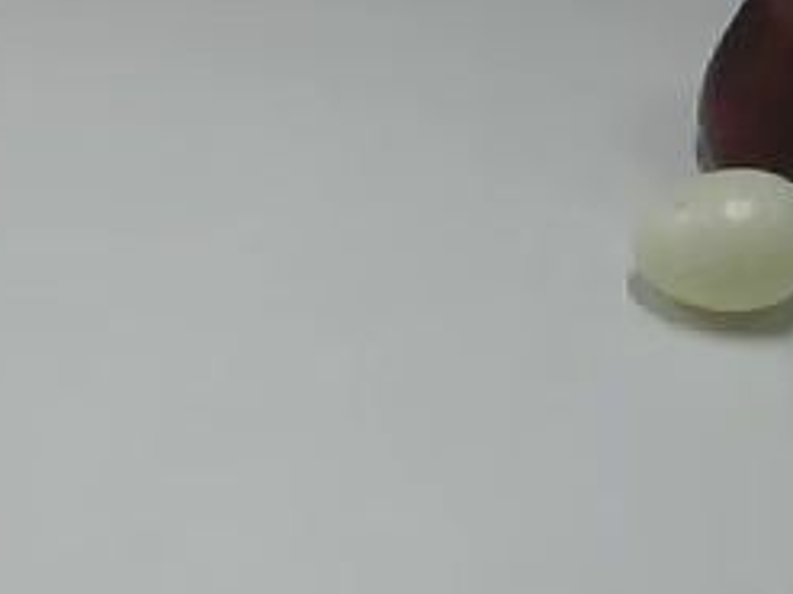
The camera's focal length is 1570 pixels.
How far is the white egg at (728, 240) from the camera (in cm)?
47.8
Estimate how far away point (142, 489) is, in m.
0.44
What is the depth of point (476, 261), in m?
0.51
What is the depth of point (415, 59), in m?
0.60
